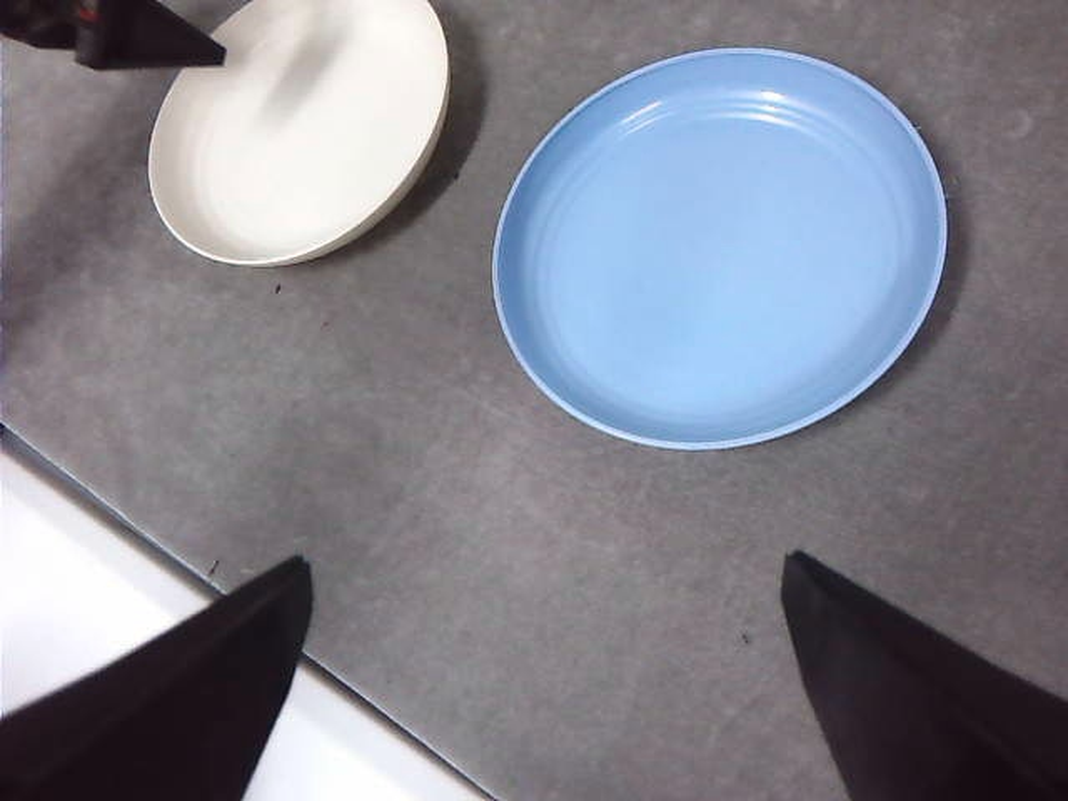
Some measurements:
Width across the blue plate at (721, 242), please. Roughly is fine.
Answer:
20 centimeters
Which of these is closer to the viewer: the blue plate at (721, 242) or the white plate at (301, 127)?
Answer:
The blue plate
